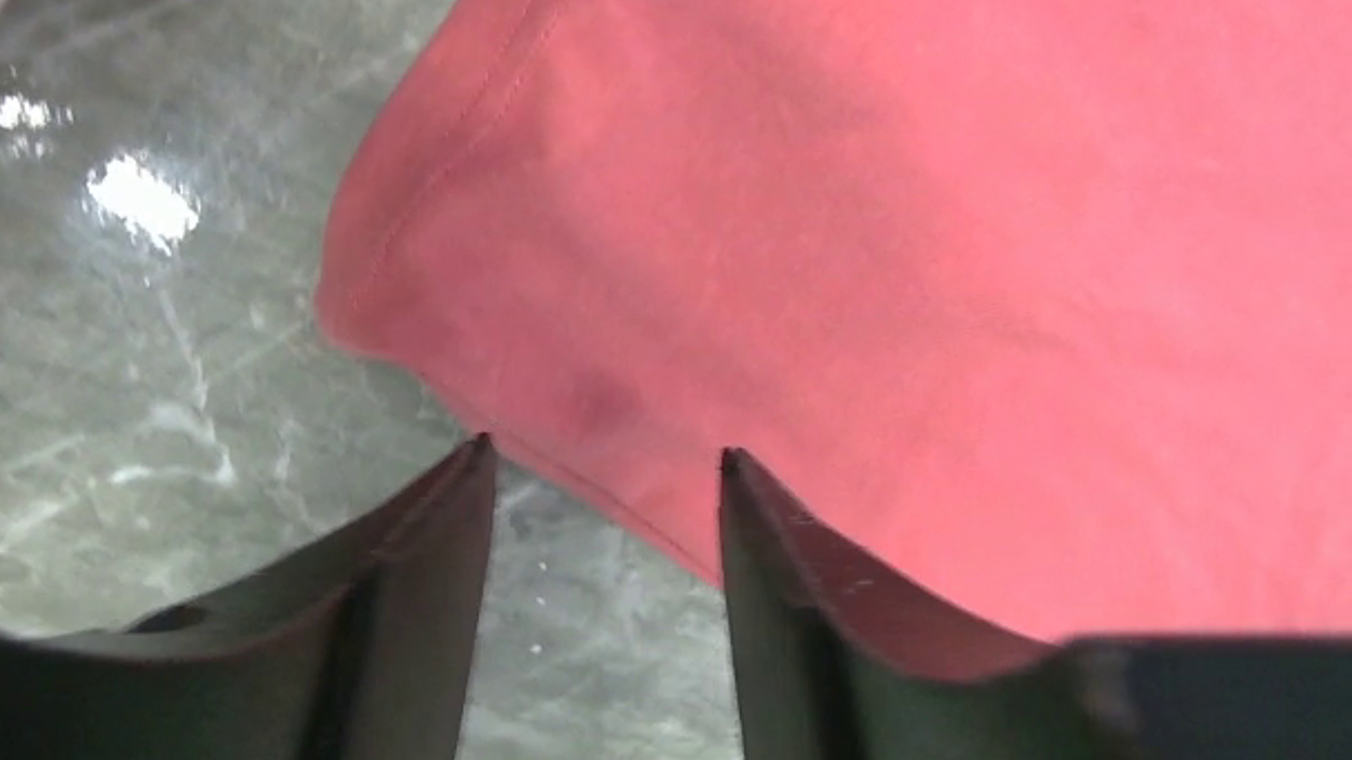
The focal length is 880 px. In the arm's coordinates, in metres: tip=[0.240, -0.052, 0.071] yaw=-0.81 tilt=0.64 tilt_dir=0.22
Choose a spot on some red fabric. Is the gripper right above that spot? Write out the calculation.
Red fabric: at (903, 159)
Going straight down, the gripper lands at: (521, 349)
Error right in the image ≈ 0.098 m
Error up in the image ≈ 0.042 m
Image right, in the arm's axes = (cos(yaw), sin(yaw)) = (cos(-0.81), sin(-0.81)) = (0.689, -0.724)
Image up, in the arm's axes = (-sin(yaw), cos(yaw)) = (0.724, 0.689)
Move = error right * image right + error up * image up = 0.098 * (0.689, -0.724) + 0.042 * (0.724, 0.689) = (0.098, -0.042) m
Target = tip + move = (0.240, -0.052) + (0.098, -0.042) = (0.338, -0.094) m
Distance to move = sqrt(0.098^2 + (-0.042)^2) = 0.107 m
Lined up (within 0.02 m)? 0.107 >= 0.02, so no
